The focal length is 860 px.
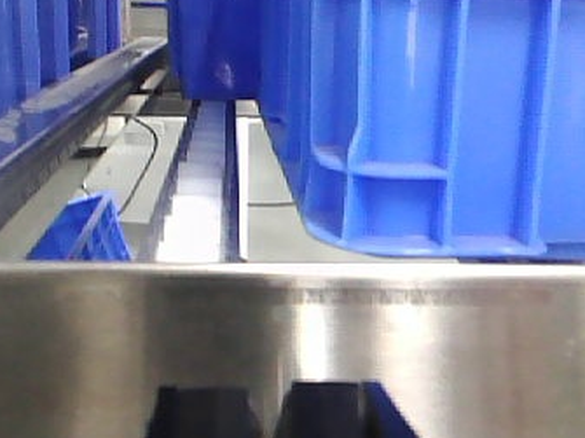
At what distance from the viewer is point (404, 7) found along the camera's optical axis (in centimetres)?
25.5

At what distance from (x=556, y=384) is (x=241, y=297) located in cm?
8.4

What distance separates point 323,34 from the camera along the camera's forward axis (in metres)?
0.289

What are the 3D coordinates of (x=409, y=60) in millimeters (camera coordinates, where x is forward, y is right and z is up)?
(260, 35, 48)

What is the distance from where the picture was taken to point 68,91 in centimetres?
55.6

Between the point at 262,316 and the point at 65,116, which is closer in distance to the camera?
the point at 262,316

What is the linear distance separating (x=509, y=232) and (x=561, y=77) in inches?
1.99

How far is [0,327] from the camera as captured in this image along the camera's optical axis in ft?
0.674

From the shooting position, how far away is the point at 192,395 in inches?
4.19

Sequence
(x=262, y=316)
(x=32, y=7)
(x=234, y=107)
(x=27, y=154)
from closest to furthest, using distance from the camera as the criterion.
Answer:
(x=262, y=316), (x=27, y=154), (x=32, y=7), (x=234, y=107)

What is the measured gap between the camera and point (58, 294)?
20.6 centimetres

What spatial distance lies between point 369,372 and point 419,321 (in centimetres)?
1.8

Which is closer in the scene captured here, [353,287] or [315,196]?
[353,287]

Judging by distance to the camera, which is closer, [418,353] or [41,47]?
[418,353]

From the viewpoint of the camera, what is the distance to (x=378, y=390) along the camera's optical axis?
0.368ft

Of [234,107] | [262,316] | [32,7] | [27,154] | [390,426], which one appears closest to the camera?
[390,426]

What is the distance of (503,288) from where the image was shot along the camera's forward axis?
215 mm

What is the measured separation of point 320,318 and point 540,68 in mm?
103

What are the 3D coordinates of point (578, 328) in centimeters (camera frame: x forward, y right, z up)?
(22.4, 7.3, -2.8)

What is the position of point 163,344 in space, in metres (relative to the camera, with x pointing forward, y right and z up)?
(0.207, -0.031, -0.030)

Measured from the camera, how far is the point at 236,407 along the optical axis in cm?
10.4

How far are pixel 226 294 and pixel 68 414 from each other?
48 mm
